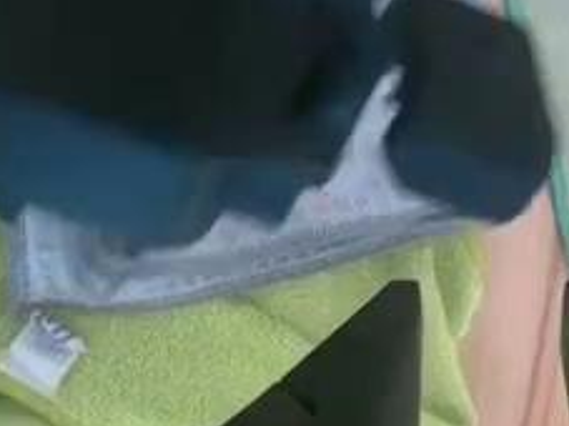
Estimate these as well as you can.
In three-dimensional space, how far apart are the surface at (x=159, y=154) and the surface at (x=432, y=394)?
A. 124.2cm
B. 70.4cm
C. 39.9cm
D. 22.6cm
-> D. 22.6cm
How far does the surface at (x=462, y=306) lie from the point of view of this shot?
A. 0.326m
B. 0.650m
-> A. 0.326m
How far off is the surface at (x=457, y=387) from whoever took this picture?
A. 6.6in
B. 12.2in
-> B. 12.2in
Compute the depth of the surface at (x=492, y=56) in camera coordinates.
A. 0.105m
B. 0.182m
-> B. 0.182m
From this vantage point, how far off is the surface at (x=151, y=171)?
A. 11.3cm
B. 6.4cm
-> A. 11.3cm
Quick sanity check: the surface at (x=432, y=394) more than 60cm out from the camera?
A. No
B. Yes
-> A. No
